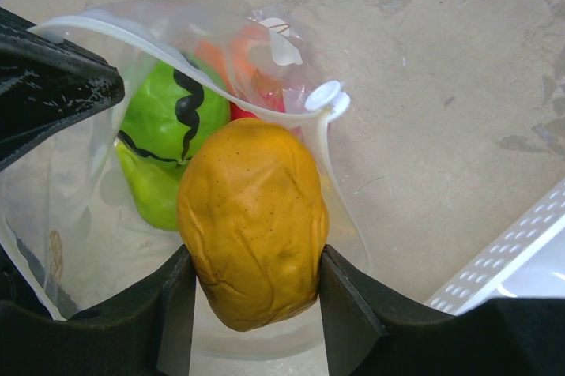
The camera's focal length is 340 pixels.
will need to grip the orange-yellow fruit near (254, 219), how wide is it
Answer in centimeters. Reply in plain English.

The real width of the orange-yellow fruit near (254, 219) is roughly 5.6 cm.

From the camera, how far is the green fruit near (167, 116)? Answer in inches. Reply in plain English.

Relative to the camera, the green fruit near (167, 116) sits at a depth of 8.1 in.

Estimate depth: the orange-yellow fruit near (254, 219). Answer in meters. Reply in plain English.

From the viewpoint of this photo, the orange-yellow fruit near (254, 219) is 0.122 m away.

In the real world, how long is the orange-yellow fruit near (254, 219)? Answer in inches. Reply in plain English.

The length of the orange-yellow fruit near (254, 219) is about 3.1 in.

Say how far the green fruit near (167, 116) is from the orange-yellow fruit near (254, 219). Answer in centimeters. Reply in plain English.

A straight line from the green fruit near (167, 116) to the orange-yellow fruit near (254, 219) would be 11.3 cm long.

